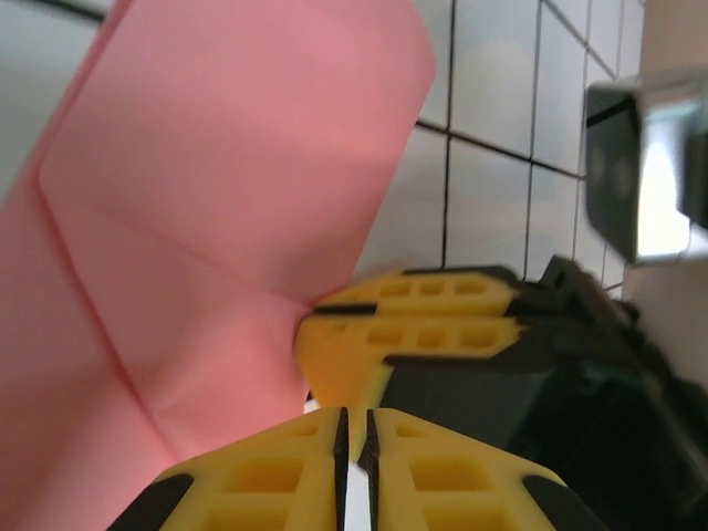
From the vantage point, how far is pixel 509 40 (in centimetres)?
23.7

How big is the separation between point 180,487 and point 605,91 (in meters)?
0.127

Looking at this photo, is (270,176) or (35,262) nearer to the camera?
(35,262)

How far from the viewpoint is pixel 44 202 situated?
3.50 inches

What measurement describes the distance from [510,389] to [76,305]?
9.8 cm

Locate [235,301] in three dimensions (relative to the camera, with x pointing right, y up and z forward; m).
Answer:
(-0.033, -0.009, 0.123)

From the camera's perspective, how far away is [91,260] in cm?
9.6

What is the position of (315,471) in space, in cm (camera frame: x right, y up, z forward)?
(-0.5, -3.1, 6.6)

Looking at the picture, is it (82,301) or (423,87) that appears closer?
(82,301)

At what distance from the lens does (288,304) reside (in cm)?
13.8

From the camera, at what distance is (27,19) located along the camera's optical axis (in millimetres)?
84

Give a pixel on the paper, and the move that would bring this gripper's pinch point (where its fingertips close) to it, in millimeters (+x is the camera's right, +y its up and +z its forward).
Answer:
(222, 165), offset (-36, 62, 24)

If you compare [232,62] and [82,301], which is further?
[232,62]

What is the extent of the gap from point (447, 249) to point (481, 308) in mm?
79

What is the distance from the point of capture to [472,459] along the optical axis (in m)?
0.070

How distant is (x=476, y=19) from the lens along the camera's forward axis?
0.209 m

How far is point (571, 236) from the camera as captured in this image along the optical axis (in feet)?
1.125
